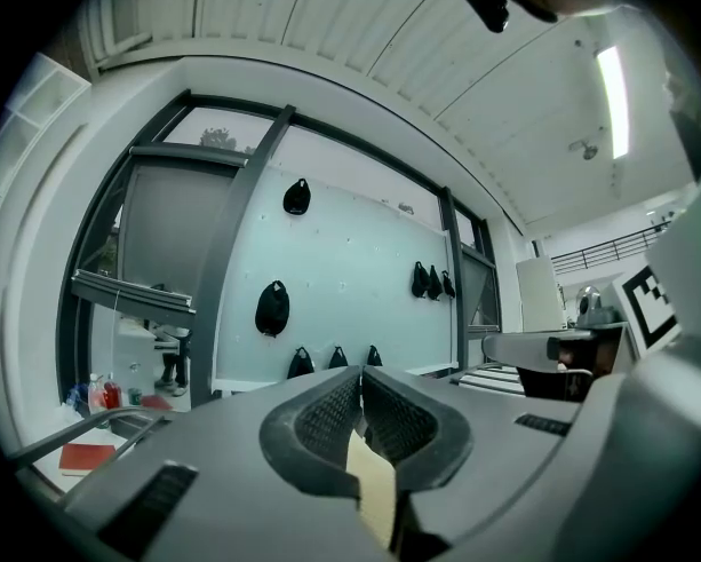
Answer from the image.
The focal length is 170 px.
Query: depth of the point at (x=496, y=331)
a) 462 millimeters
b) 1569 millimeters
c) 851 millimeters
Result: b) 1569 millimeters
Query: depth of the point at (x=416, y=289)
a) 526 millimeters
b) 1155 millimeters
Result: b) 1155 millimeters
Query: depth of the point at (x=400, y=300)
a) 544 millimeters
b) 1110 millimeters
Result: b) 1110 millimeters
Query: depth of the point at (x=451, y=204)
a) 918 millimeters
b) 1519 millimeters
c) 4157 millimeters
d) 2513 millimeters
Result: b) 1519 millimeters
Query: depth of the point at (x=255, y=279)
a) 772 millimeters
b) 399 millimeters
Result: a) 772 millimeters
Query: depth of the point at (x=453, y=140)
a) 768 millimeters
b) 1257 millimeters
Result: b) 1257 millimeters
